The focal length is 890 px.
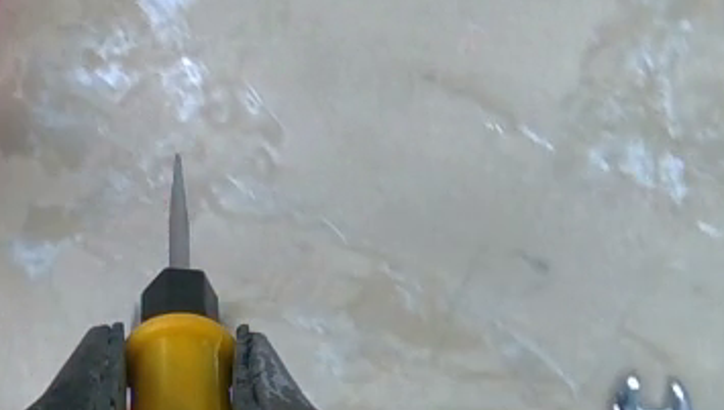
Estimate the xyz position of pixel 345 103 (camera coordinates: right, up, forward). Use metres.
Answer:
(-0.007, 0.033, 0.290)

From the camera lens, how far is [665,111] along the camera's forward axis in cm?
27.8

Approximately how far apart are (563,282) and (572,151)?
0.039 meters

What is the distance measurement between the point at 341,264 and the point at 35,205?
112mm

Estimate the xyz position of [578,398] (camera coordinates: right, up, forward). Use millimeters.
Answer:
(63, -58, 281)

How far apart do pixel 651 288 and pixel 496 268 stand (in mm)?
44

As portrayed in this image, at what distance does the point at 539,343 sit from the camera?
28.3 centimetres

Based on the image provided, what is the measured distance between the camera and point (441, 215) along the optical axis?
0.939 feet

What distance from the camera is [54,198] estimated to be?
11.93 inches

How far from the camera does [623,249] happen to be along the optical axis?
0.280m

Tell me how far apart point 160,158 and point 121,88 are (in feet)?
0.093

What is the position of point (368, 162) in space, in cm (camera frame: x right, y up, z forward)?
(0.1, 1.4, 28.9)

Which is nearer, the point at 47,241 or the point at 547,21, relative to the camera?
the point at 547,21

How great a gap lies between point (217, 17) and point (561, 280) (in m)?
0.138

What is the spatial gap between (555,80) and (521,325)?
0.075 metres

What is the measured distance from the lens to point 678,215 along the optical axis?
0.278 meters

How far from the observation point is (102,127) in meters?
0.301

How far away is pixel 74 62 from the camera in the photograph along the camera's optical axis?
30.2cm

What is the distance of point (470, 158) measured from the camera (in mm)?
285

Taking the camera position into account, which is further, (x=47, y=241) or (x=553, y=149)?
(x=47, y=241)
